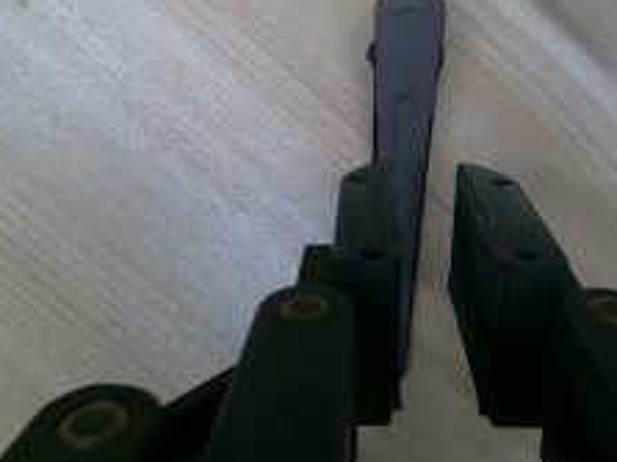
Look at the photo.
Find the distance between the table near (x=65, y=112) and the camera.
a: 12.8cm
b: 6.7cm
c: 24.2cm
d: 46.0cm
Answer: a
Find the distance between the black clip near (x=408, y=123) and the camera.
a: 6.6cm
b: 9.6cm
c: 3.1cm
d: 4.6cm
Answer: b
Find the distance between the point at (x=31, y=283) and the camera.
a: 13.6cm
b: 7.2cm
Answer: a
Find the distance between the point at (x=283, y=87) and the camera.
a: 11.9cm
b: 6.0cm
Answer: a
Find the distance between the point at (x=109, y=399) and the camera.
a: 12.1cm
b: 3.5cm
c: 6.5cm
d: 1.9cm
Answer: c
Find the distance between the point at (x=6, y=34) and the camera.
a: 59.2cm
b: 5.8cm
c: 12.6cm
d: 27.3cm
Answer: c
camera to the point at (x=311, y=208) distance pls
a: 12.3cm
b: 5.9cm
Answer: a
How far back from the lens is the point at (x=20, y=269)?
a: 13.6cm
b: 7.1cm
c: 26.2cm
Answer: a
